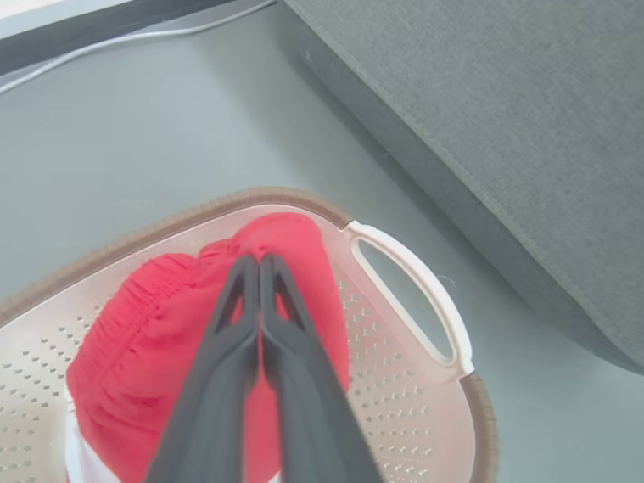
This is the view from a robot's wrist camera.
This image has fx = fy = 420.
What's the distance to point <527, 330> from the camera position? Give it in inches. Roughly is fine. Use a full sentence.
Looking through the camera, point <527, 330> is about 16 in away.
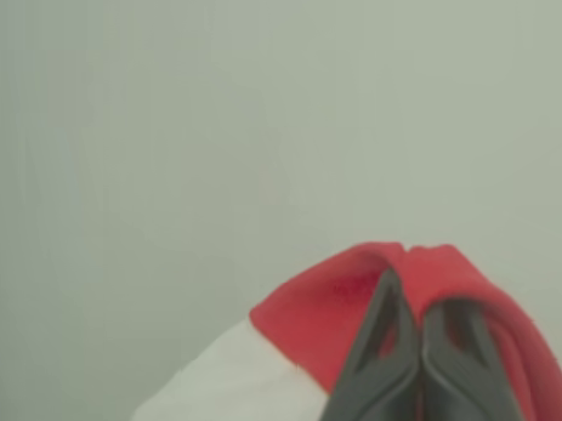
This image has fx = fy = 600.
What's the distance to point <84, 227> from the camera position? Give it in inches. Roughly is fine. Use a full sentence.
Looking through the camera, point <84, 227> is about 35 in away.
